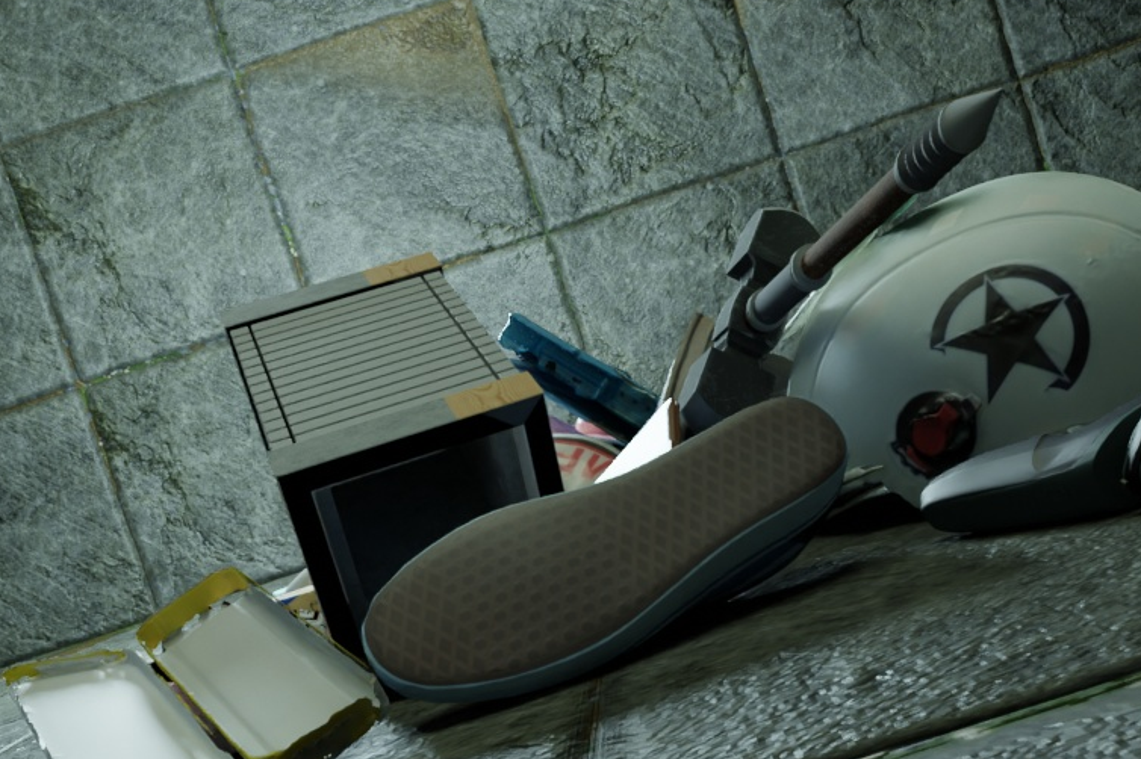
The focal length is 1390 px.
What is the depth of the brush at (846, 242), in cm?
84.7
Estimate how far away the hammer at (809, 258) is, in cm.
70.6
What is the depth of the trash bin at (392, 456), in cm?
84.2
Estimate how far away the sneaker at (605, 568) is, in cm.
64.7
